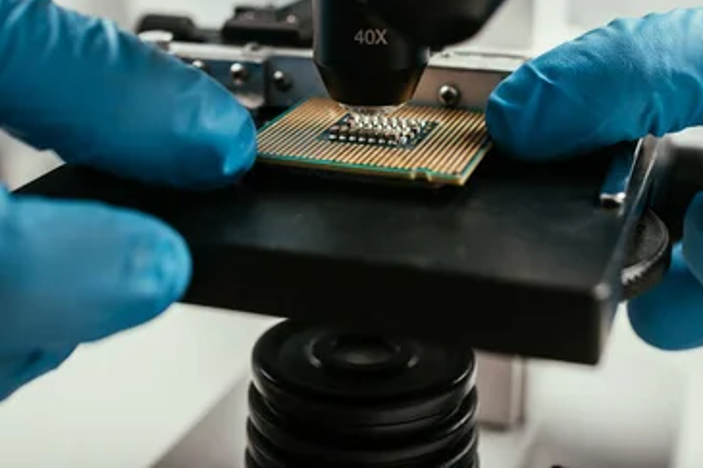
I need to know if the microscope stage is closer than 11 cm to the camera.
no
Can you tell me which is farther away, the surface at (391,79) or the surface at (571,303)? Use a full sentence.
Of the surface at (391,79) and the surface at (571,303), the camera is farther from the surface at (391,79).
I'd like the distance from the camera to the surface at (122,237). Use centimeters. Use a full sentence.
From the lens, the surface at (122,237) is about 26.0 cm away.
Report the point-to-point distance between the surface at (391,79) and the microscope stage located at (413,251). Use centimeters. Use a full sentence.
The straight-line distance between the surface at (391,79) and the microscope stage located at (413,251) is 4.2 cm.
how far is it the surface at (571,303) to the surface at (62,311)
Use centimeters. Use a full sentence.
The real-world distance between the surface at (571,303) and the surface at (62,311) is approximately 8.2 cm.
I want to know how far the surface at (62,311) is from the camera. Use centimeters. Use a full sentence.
From where the picture was taken, the surface at (62,311) is about 26.3 cm away.
